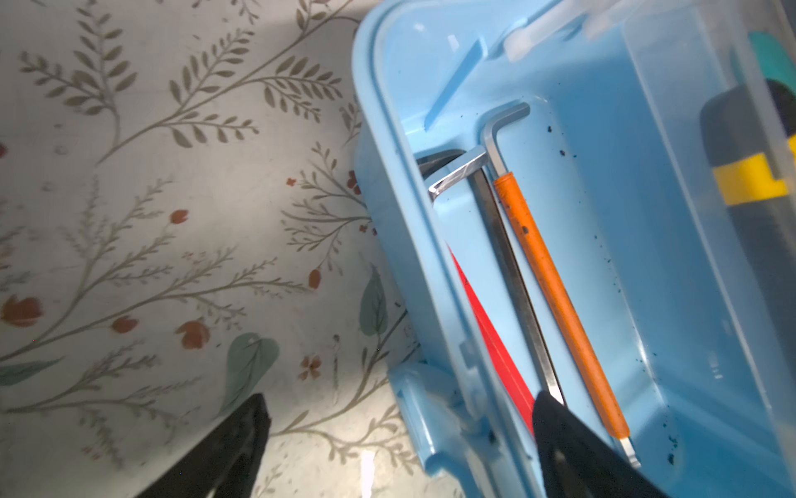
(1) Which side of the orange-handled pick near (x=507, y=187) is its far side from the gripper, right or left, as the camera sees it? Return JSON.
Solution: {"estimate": "right"}
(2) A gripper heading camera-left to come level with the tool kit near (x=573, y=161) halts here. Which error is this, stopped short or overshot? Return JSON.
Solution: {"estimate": "overshot"}
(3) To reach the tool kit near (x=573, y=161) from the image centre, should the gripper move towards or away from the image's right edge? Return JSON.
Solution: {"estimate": "towards"}
